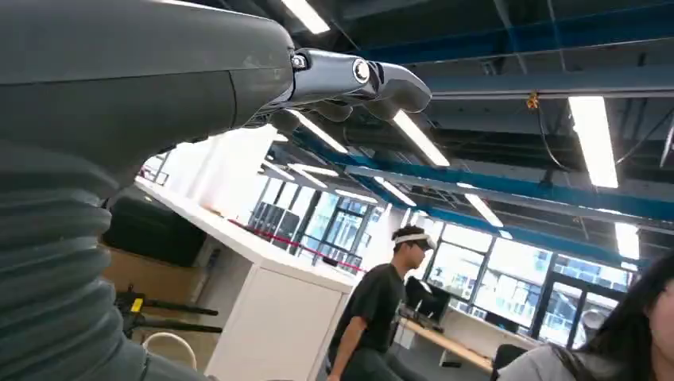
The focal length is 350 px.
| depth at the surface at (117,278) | 0.654 m. |
